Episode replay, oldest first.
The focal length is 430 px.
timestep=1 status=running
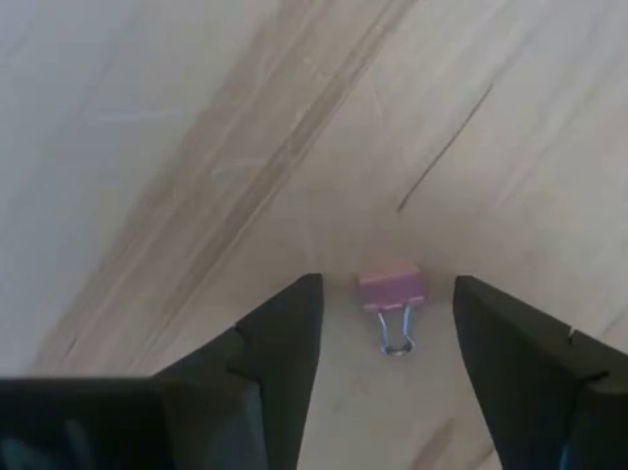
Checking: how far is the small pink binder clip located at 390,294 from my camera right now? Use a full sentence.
The depth of the small pink binder clip located at 390,294 is 101mm.
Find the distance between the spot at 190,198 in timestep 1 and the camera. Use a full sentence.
The spot at 190,198 in timestep 1 is at a depth of 96mm.
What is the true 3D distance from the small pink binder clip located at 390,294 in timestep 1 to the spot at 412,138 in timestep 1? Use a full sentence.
The 3D distance between the small pink binder clip located at 390,294 in timestep 1 and the spot at 412,138 in timestep 1 comes to 37mm.
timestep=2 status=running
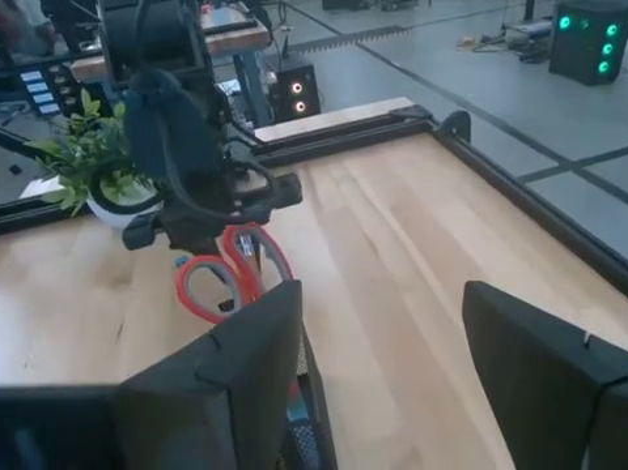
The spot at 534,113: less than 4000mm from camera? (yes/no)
Yes
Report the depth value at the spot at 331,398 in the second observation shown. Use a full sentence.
The spot at 331,398 in the second observation shown appears at a camera distance of 342mm.
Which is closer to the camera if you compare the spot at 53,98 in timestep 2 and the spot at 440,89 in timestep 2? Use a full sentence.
Of the spot at 53,98 in timestep 2 and the spot at 440,89 in timestep 2, the shallower in depth is the spot at 53,98 in timestep 2.
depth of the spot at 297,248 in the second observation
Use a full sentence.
The distance between the camera and the spot at 297,248 in the second observation comes out to 512mm.
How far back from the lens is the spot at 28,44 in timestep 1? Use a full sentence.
The spot at 28,44 in timestep 1 appears at a camera distance of 89mm.
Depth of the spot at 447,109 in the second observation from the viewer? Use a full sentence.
From the lens, the spot at 447,109 in the second observation is about 2742mm away.
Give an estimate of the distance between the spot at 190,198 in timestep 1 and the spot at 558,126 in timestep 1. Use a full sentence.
The real-world distance between the spot at 190,198 in timestep 1 and the spot at 558,126 in timestep 1 is approximately 82mm.
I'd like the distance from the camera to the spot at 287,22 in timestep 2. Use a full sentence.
The z-distance from the camera to the spot at 287,22 in timestep 2 is 4940mm.
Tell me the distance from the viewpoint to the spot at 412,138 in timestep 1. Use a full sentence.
Relative to the camera, the spot at 412,138 in timestep 1 sits at a depth of 91mm.
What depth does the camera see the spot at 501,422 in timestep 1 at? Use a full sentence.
The spot at 501,422 in timestep 1 is at a depth of 79mm.
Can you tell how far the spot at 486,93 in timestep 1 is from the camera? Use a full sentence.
The distance between the camera and the spot at 486,93 in timestep 1 comes out to 89mm.
